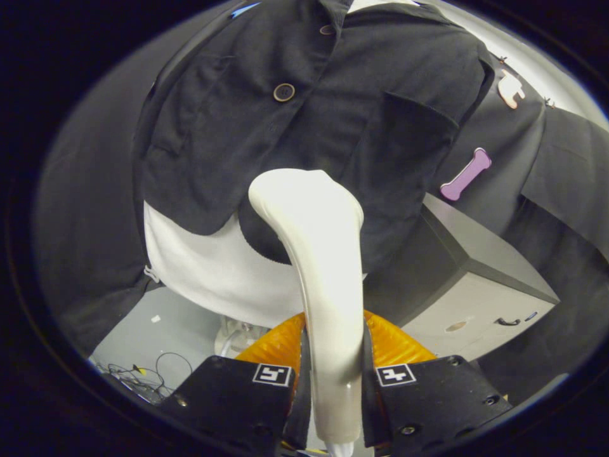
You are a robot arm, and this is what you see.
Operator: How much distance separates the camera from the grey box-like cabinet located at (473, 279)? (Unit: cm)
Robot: 16.1cm
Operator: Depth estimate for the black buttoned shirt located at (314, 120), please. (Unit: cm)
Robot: 16.9cm
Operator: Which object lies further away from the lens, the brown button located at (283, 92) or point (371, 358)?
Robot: the brown button located at (283, 92)
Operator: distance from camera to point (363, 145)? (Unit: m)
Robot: 0.179m
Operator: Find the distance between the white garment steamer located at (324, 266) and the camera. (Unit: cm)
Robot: 11.1cm
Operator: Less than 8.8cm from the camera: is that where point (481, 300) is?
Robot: nope
